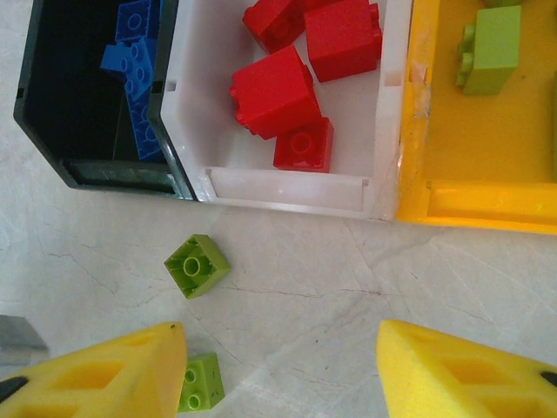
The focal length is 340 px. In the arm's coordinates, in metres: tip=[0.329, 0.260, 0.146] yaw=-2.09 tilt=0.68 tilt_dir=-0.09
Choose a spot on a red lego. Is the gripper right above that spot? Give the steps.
Red lego: at (271, 91)
Spot straight below the gripper: (346, 295)
Gap right in the image ≈ -0.027 m
Gap up in the image ≈ 0.111 m
Image right, in the arm's axes = (cos(yaw), sin(yaw)) = (cos(-2.09), sin(-2.09)) = (-0.496, -0.868)
Image up, in the arm's axes = (-sin(yaw), cos(yaw)) = (0.868, -0.496)
Move = gap right · image right + gap up · image up = -0.027 · (-0.496, -0.868) + 0.111 · (0.868, -0.496) = (0.110, -0.032) m
Target = tip + move = (0.329, 0.260) + (0.110, -0.032) = (0.439, 0.228) m
Distance to move = √(0.110² + (-0.032)²) = 0.115 m
Lined up (within 0.02 m)? 0.115 ≥ 0.02, so no
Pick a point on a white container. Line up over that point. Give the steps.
White container: at (197, 125)
Spot straight below the gripper: (346, 295)
Gap right in the image ≈ -0.074 m
Gap up in the image ≈ 0.102 m
Image right, in the arm's axes = (cos(yaw), sin(yaw)) = (cos(-2.09), sin(-2.09)) = (-0.496, -0.868)
Image up, in the arm's axes = (-sin(yaw), cos(yaw)) = (0.868, -0.496)
Move = gap right · image right + gap up · image up = -0.074 · (-0.496, -0.868) + 0.102 · (0.868, -0.496) = (0.125, 0.014) m
Target = tip + move = (0.329, 0.260) + (0.125, 0.014) = (0.454, 0.274) m
Distance to move = √(0.125² + 0.014²) = 0.126 m
Already lined up (within 0.02 m)? 0.126 ≥ 0.02, so no
